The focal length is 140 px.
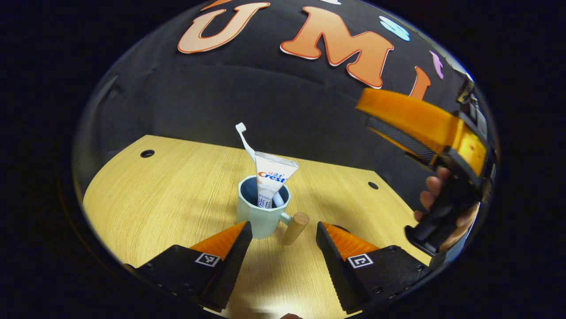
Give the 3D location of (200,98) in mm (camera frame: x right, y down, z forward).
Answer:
(-270, -239, 357)

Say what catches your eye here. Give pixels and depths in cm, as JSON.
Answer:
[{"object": "counter", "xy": [177, 195], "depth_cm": 25.3}]

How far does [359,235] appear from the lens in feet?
0.89

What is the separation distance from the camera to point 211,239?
3.71 inches

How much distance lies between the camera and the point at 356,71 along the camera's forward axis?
0.32 meters

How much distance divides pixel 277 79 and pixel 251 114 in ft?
0.50

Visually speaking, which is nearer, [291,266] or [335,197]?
[291,266]

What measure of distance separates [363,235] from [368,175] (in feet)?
1.38

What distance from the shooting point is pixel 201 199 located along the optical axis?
0.27m

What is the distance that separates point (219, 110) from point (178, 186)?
0.29 metres

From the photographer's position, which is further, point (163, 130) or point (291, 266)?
point (163, 130)

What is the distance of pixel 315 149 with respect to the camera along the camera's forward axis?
1.735 ft

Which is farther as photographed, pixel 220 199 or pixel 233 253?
pixel 220 199

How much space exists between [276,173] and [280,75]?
1.182ft

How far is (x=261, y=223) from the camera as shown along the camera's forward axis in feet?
0.62

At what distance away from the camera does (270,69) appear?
325 millimetres

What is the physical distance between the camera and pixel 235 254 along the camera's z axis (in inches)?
3.31

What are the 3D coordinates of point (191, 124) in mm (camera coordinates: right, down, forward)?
(-331, -158, 414)
